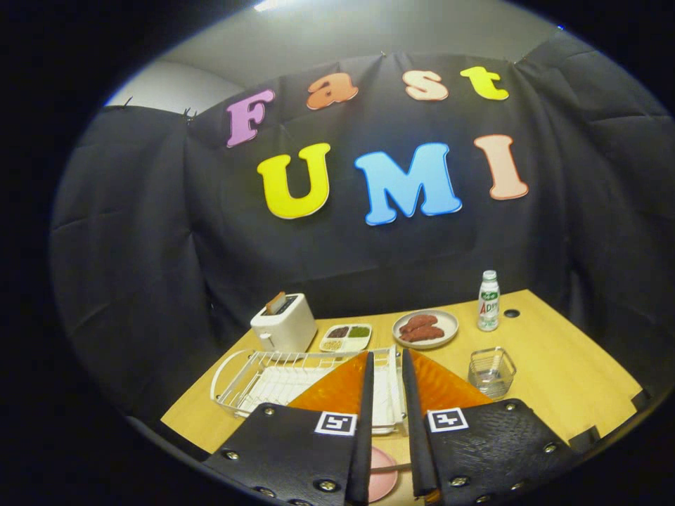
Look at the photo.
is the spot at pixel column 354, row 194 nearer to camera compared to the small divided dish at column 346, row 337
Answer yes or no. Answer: No.
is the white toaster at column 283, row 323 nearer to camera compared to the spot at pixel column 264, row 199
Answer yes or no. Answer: Yes.
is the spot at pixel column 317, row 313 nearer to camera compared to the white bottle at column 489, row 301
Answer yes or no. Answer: No.
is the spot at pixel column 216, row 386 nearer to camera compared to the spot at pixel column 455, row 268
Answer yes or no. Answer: Yes.
